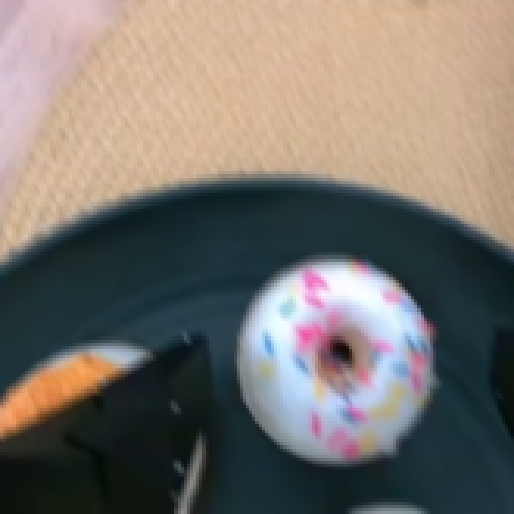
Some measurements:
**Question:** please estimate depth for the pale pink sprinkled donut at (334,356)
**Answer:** About 117mm.

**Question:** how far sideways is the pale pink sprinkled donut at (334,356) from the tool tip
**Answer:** Best guess: 2mm to the left.

